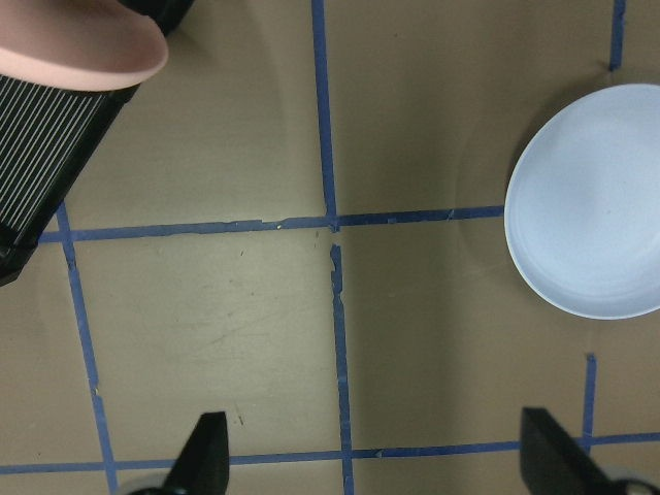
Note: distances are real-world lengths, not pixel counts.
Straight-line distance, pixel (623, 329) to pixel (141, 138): 18.6 inches.
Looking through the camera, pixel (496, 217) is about 16.8 inches away.
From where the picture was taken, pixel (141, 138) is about 16.1 inches away.
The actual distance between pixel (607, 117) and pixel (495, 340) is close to 8.6 inches.
